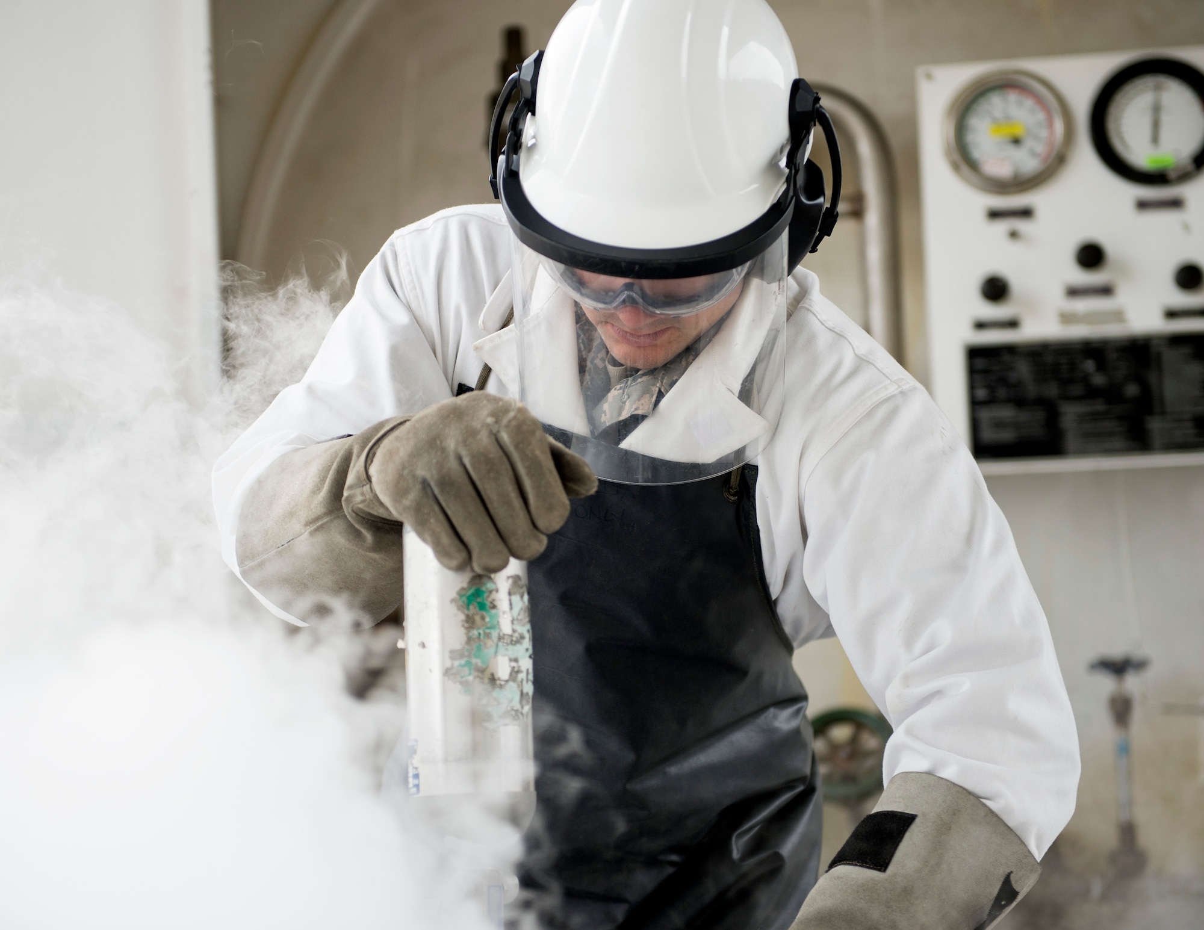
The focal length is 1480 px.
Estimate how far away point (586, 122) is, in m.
1.213
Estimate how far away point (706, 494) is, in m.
1.421
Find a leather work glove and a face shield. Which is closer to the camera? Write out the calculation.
Leather work glove: pixel (477, 481), depth ≈ 112.1 cm
Face shield: pixel (654, 363), depth ≈ 132.8 cm
Depths: 112.1 < 132.8
Closer to the camera: leather work glove
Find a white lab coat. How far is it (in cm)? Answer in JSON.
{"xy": [815, 507], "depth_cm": 136.9}
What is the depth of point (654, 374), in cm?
133.6
